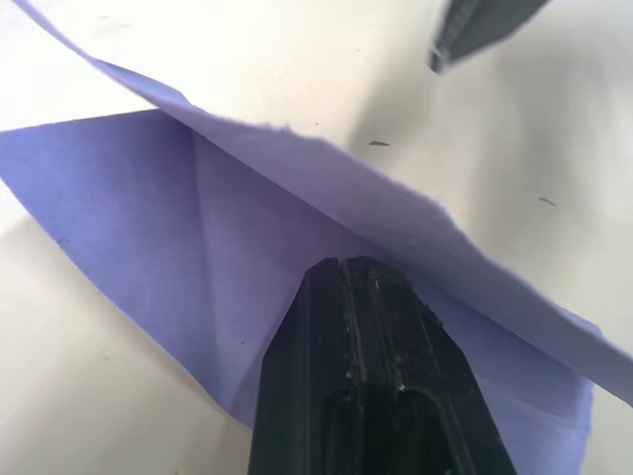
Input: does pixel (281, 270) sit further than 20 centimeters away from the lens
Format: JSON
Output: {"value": false}
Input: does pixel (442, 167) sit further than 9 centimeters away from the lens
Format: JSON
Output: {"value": true}
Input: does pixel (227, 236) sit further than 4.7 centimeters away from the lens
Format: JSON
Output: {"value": true}
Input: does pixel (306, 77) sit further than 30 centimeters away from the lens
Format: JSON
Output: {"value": false}
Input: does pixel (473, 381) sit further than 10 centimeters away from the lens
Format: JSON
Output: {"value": false}
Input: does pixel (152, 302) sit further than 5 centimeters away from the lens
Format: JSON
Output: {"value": true}
